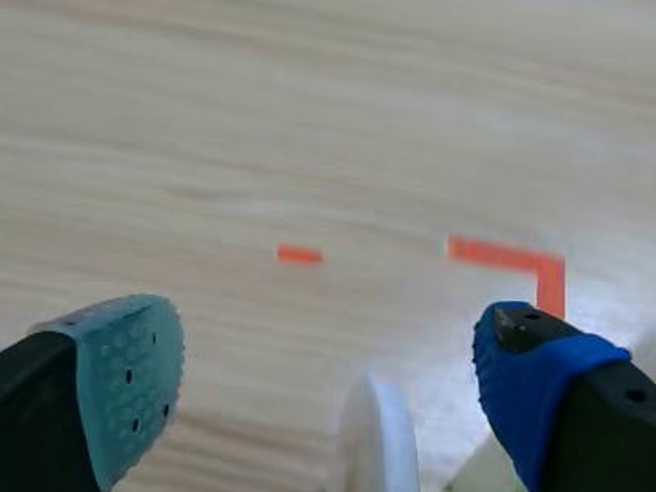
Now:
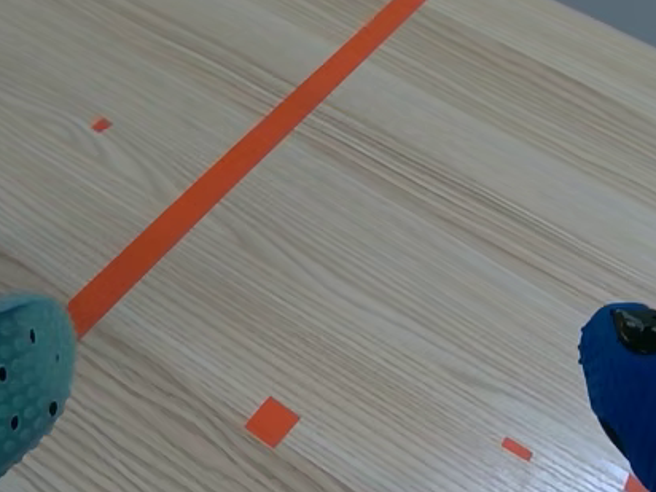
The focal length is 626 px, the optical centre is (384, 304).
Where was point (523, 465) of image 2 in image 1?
[316, 274]
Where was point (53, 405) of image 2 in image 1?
on the gripper
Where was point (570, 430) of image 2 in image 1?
[365, 213]
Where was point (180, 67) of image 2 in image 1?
out of view
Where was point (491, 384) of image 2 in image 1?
[244, 192]
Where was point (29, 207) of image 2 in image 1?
out of view
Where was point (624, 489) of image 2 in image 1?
[455, 257]
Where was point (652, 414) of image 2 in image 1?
on the gripper
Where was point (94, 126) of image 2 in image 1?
out of view
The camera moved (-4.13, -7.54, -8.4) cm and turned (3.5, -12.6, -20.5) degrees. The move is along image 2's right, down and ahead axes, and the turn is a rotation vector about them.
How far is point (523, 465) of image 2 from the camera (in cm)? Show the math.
Same point in image 1: (316, 274)
Lens distortion: small
With the camera's turn undone = (316, 274) rotated by (-3.5, 12.6, 20.5) degrees = (459, 314)
Shift in y = 314 − 465 = -151 px
Pixels from centre = 314 − 304 = 10 px
Depth = (focal length × move down − pixels from centre × move ahead) / shift = (626 × (-7.54) − 10 × (-8.4)) / (-151) = (-4720.04 − (-84)) / (-151) = -4636.04 / (-151) = 30.7 cm
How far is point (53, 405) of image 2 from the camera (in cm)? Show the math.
Same point in image 1: it moves with the camera, so can't triangulate
Depth by eye ≈ 10.5 cm
